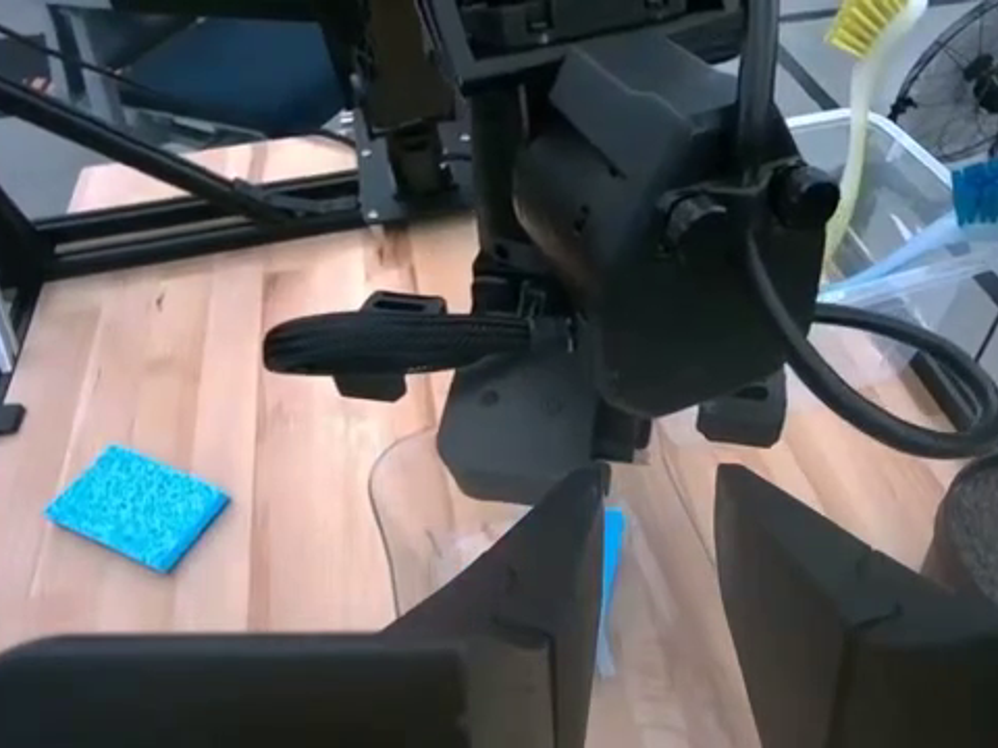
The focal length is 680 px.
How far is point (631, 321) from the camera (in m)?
0.147
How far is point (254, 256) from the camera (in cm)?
64.1
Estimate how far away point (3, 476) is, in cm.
49.1
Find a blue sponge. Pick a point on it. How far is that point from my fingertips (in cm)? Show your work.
Where the fingertips would meet: at (665, 492), depth ≈ 10.9 cm
Blue sponge: at (136, 505), depth ≈ 46.1 cm
Forward = object depth − fingertip depth = 46.1 − 10.9 = 35.2 cm
Right of the fingertips ≈ -33.1 cm
Down from the fingertips ≈ 7.0 cm
Total distance = √(forward² + right² + down²) = √(35.2² + (-33.1)² + 7.0²) = 48.8 cm
